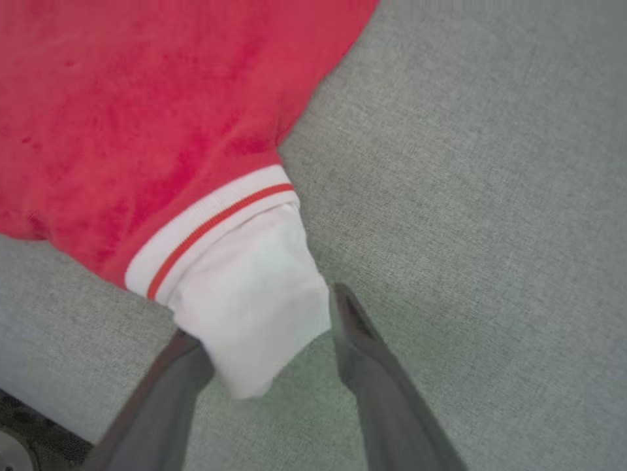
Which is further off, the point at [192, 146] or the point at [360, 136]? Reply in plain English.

The point at [360, 136] is the more distant one.

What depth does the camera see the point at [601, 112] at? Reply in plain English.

Its depth is about 18.6 cm.

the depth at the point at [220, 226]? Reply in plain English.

Close to 10.8 cm.

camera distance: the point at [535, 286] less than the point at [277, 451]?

No

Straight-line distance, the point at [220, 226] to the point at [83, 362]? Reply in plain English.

Roughly 9.2 cm.

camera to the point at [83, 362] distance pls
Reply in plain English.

Estimated at 12.8 cm.

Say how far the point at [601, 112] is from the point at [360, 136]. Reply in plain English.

13.7 cm

